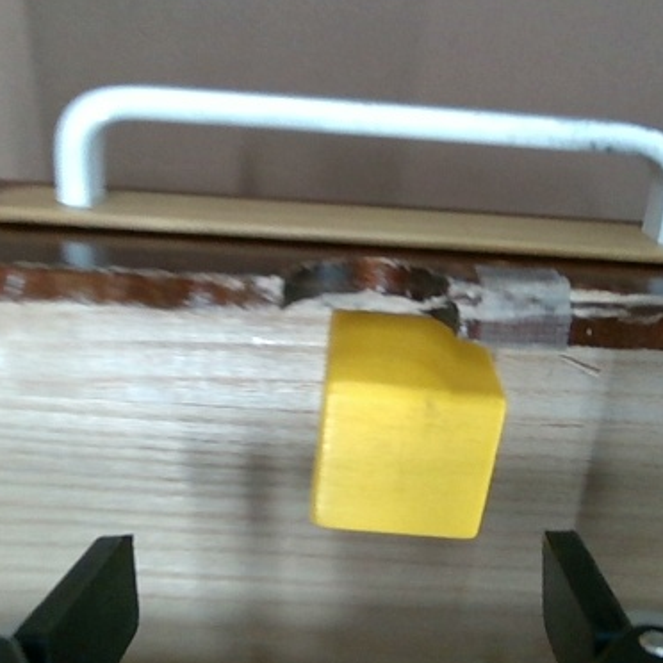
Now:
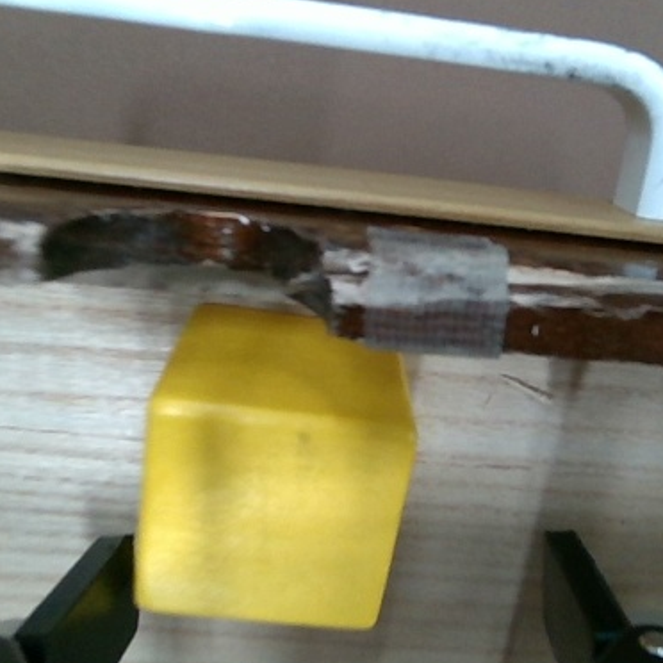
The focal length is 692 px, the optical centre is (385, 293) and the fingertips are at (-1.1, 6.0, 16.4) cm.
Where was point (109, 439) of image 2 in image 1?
[266, 411]
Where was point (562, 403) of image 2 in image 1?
[607, 375]
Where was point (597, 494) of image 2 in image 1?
[636, 445]
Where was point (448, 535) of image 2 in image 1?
[519, 479]
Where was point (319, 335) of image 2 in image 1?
[428, 332]
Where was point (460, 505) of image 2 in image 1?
[529, 455]
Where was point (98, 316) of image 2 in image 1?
[260, 321]
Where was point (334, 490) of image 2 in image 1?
[449, 441]
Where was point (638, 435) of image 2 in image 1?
out of view
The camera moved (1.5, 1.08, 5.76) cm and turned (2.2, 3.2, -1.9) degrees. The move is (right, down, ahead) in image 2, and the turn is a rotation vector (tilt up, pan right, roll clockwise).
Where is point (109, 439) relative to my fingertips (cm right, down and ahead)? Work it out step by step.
In image 1: (266, 411)
Lens distortion: small
Without the rotation = (266, 411) rotated by (-2.2, -3.2, 1.9) degrees = (220, 435)
Shift in x = 220 - 109 = 111 px
Pixels from centre = 220 - 385 = -165 px
Depth = (focal length × move right - pixels from centre × move ahead) / shift = (692 × 1.5 - (-165) × 5.76) / 111 = (1038 - (-950.4)) / 111 = 1988.4 / 111 = 17.9 cm
Right of the camera = (x - centre x) × depth / focal length = (109 - 385) × 17.9 / 692 = -7.1 cm
Down from the camera = (y - centre y) × depth / focal length = (439 - 293) × 17.9 / 692 = 3.8 cm
From the fingertips = (right, down, depth) - fingertips = (-7.1, 3.8, 17.9) - (-1.1, 6.0, 16.4) = (-6.0, -2.2, 1.5) cm
If I closed now, would that point be between the fingertips? no
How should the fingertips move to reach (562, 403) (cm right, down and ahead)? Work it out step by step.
In image 1: (607, 375)
Lens distortion: small
Without the rotation = (607, 375) rotated by (-2.2, -3.2, 1.9) degrees = (563, 407)
Shift in y = 407 - 403 = 4 px, too small to triangulate
Depth ≈ 18.1 cm
Right of the camera = (x - centre x) × depth / focal length = (562 - 385) × 18.1 / 692 = 4.6 cm
Down from the camera = (y - centre y) × depth / focal length = (403 - 293) × 18.1 / 692 = 2.9 cm
From the fingertips = (right, down, depth) - fingertips = (4.6, 2.9, 18.1) - (-1.1, 6.0, 16.4) = (5.7, -3.1, 1.7) cm
If I closed now, would that point be between the fingertips? no
